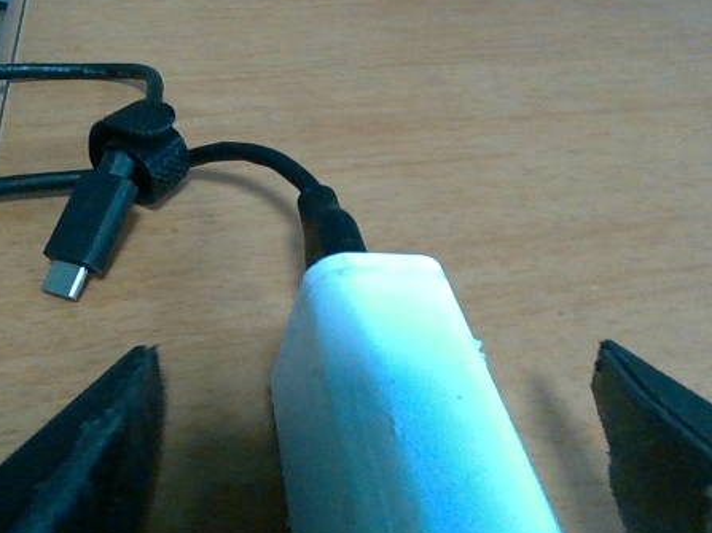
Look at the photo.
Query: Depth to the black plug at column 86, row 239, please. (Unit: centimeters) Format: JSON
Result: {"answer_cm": 12.4}
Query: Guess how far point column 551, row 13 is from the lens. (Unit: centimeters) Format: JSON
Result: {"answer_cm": 25.7}
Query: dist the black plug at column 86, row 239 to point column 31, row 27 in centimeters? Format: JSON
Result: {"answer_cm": 12.0}
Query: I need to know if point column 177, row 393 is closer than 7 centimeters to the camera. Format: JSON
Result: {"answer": false}
